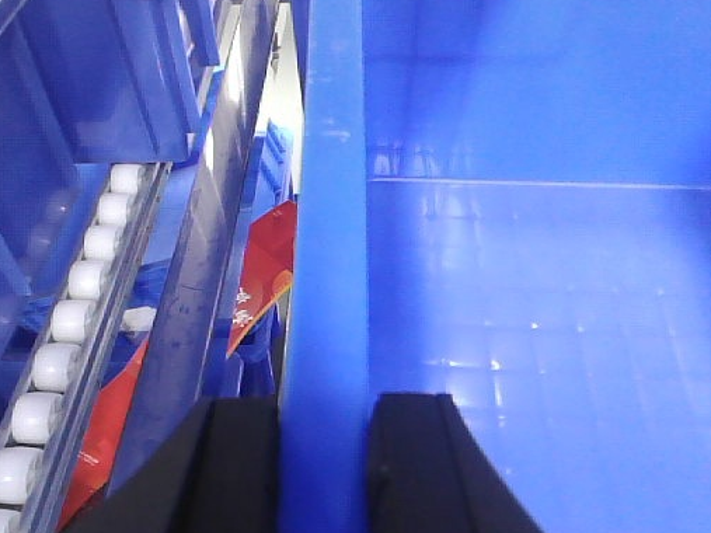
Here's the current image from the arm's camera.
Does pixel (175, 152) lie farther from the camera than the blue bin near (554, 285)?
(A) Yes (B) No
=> (A)
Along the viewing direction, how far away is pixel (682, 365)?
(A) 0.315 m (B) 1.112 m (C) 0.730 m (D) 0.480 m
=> (A)
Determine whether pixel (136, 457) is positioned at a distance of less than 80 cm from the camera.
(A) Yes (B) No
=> (A)
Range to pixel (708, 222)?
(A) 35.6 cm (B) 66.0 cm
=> (A)
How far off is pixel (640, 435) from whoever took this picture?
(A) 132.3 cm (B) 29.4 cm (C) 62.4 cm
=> (B)
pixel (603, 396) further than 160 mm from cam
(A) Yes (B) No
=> (A)
